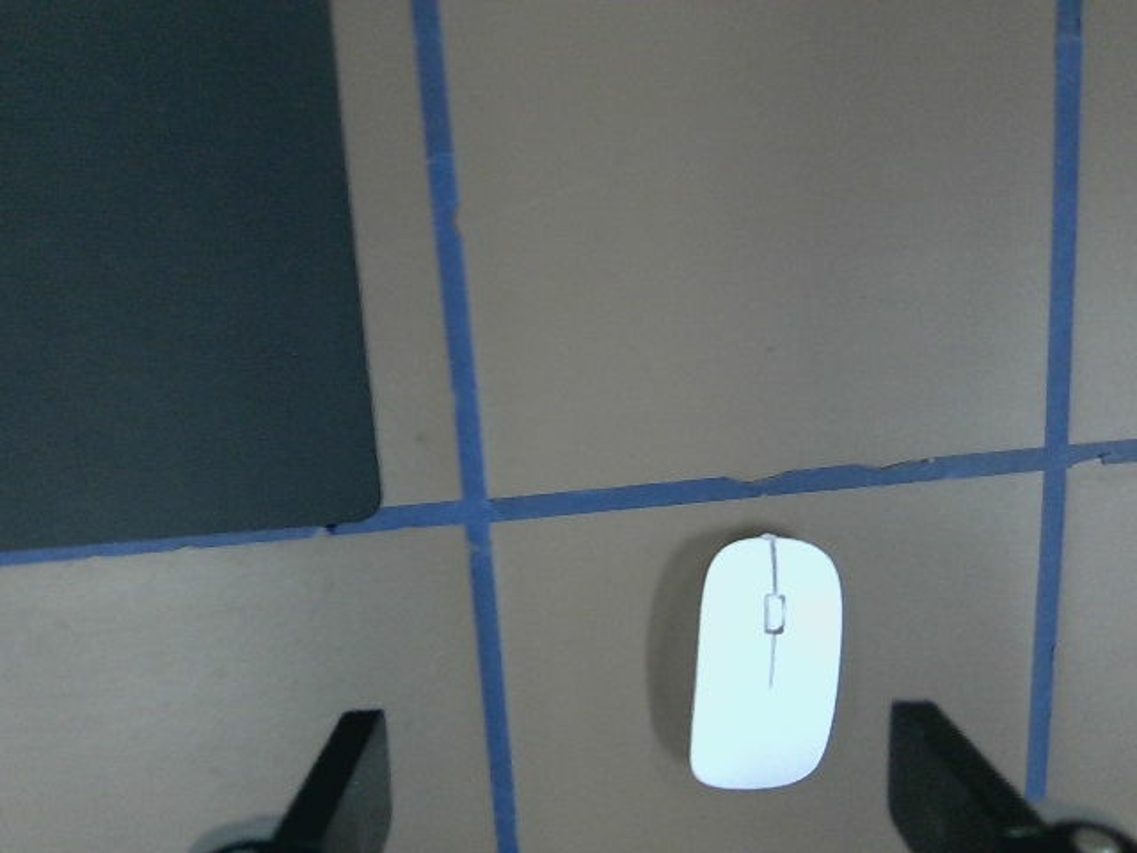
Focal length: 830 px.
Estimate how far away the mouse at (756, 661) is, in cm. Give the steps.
Physical size ≈ 5.8 cm
Edge pixels: (696, 657), (839, 668)
Size in pixels = √((839 - 696)² + (668 - 657)²) = 143 px
Distance = focal length · physical size / size in pixels = 830 · 5.8 / 143 = 33.7 cm
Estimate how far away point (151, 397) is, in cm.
31.6
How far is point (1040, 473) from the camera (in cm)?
34.4
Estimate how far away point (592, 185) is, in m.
0.310
